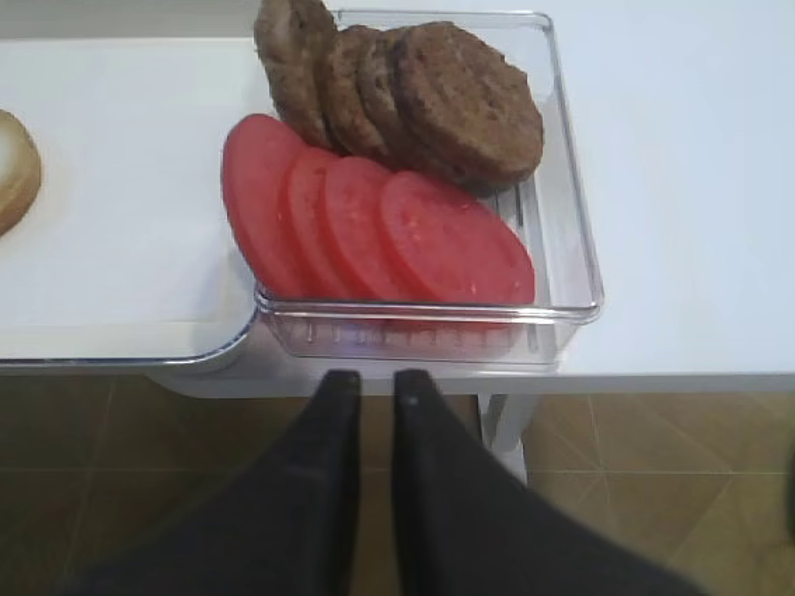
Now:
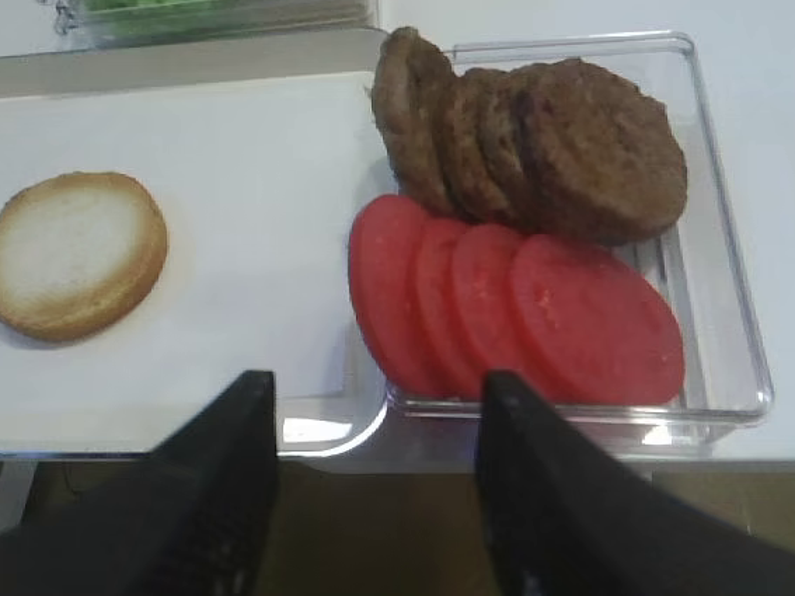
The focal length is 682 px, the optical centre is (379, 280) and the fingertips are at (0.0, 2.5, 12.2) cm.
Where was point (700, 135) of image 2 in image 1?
[555, 100]
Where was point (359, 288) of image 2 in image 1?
[233, 193]
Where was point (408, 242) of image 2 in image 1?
[284, 161]
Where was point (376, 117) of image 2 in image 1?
[258, 46]
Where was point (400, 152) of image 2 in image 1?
[280, 80]
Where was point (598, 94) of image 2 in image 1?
[467, 55]
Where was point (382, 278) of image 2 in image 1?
[256, 187]
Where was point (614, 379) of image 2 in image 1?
[471, 293]
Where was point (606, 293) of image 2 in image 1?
[468, 227]
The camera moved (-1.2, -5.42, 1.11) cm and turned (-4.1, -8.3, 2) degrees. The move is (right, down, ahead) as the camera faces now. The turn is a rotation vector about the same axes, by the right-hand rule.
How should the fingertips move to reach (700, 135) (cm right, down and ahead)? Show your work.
In image 1: (555, 100)
Lens distortion: small
With the camera's turn undone = (555, 100) rotated by (4.1, 8.3, -2) degrees = (663, 28)
Parallax in y = 28 - 135 = -107 px
Pixels from centre = 28 - 280 = -252 px
Depth = (focal length * move down - pixels from centre * move ahead) / parallax = (682 * (-5.42) - (-252) * 1.11) / (-107) = (-3696.44 - (-279.72)) / (-107) = -3416.72 / (-107) = 31.9 cm
Right of the camera ~ 14.9 cm
Down from the camera ~ -6.7 cm
From the fingertips = (right, down, depth) - fingertips = (14.9, -6.7, 31.9) - (0.0, 2.5, 12.2) = (14.9, -9.2, 19.7) cm
Between the fingers? no
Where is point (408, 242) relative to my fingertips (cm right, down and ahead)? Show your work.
In image 1: (284, 161)
Lens distortion: small
With the camera's turn undone = (284, 161) rotated by (4.1, 8.3, -2) degrees = (378, 113)
Parallax in y = 113 - 242 = -129 px
Pixels from centre = 113 - 280 = -167 px
Depth = (focal length * move down - pixels from centre * move ahead) / parallax = (682 * (-5.42) - (-167) * 1.11) / (-129) = (-3696.44 - (-185.37)) / (-129) = -3511.07 / (-129) = 27.2 cm
Right of the camera = (x - centre x) * depth / focal length = (408 - 379) * 27.2 / 682 = 1.2 cm
Down from the camera = (y - centre y) * depth / focal length = (242 - 280) * 27.2 / 682 = -1.5 cm
From the fingertips = (right, down, depth) - fingertips = (1.2, -1.5, 27.2) - (0.0, 2.5, 12.2) = (1.2, -4.0, 15.0) cm
Between the fingers? no
